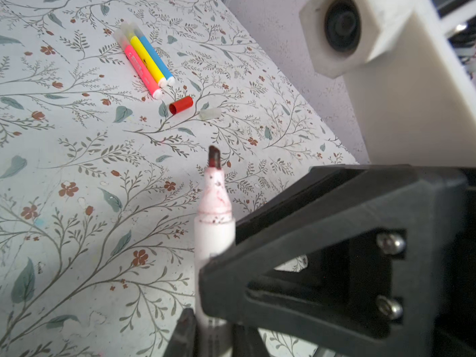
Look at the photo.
If you convert top-origin pixel y to y-up coordinates using y' = height - y, which has the larger y', the pink pen at (148, 80) or the white marker at (213, 221)?
a: the white marker b: the pink pen
Answer: b
Pulled directly away from the camera, would the red pen cap at (186, 102) lead the way ahead of the white marker at (213, 221)?
a: no b: yes
Answer: b
Judging by the camera image, is 'the gripper is not to the right of the pink pen at (148, 80)' false or true?
a: false b: true
Answer: a
Starting at the camera, which would the arm touch after the shorter straight move, the pink pen at (148, 80) or the white marker at (213, 221)?
a: the pink pen b: the white marker
Answer: b
